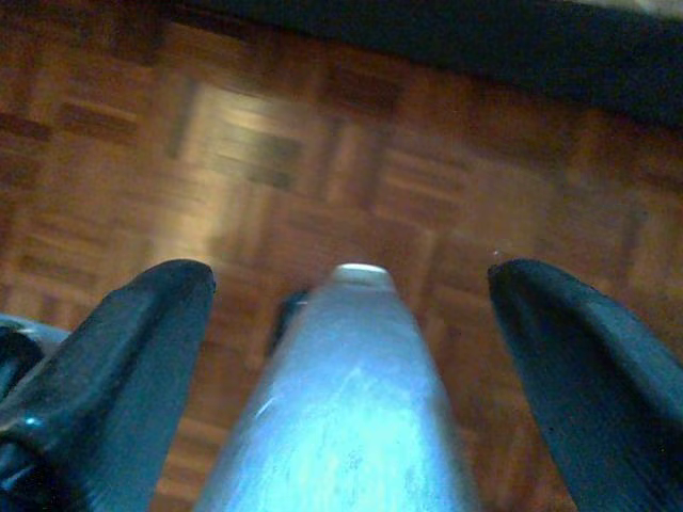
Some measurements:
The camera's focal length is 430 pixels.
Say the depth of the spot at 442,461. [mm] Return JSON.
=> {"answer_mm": 110}
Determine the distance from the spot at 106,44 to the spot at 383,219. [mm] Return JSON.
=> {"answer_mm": 477}
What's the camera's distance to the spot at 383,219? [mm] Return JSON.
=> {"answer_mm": 647}
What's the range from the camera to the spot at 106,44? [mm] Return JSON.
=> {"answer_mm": 625}
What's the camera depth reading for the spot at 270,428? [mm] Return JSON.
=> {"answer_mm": 115}
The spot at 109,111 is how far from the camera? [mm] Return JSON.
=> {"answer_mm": 630}
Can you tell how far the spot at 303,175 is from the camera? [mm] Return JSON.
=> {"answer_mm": 636}
